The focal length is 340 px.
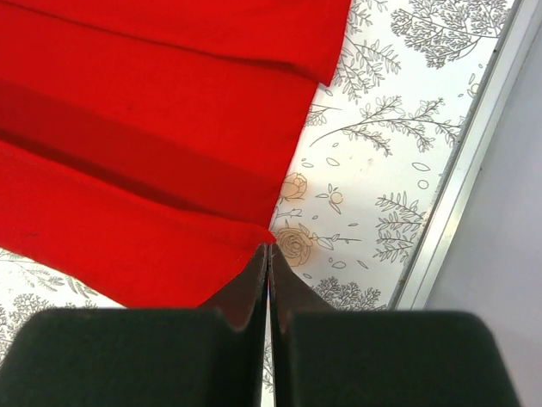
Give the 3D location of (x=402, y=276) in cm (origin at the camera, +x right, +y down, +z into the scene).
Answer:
(8.5, 4.8, 21.8)

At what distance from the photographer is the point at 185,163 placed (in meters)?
0.23

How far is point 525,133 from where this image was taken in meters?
0.19

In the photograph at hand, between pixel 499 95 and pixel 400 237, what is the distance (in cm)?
10.8

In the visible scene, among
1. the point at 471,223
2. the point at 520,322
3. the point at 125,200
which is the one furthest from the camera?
the point at 125,200

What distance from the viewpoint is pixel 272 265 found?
0.12 metres

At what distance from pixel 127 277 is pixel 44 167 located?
98mm

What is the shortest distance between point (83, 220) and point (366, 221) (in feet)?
0.63

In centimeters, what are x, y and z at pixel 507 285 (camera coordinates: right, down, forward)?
(12.0, 4.2, 16.9)

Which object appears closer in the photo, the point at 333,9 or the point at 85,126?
the point at 333,9

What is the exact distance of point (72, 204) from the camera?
23.3cm

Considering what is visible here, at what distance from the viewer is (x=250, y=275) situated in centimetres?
10.4

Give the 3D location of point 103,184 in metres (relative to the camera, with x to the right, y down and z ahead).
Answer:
(-0.114, -0.013, 0.229)

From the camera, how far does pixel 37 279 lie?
24.5 centimetres

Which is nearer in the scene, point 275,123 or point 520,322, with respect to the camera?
point 520,322

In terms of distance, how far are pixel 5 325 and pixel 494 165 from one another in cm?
35.6

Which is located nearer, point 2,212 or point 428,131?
point 428,131

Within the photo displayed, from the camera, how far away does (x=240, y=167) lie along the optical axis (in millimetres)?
225

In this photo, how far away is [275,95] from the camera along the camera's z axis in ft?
0.73

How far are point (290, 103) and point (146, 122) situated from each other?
99mm

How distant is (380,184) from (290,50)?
10.3 centimetres

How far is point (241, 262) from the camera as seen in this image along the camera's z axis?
213 mm

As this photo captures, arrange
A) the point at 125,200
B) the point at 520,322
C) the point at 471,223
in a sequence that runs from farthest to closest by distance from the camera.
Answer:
the point at 125,200, the point at 471,223, the point at 520,322
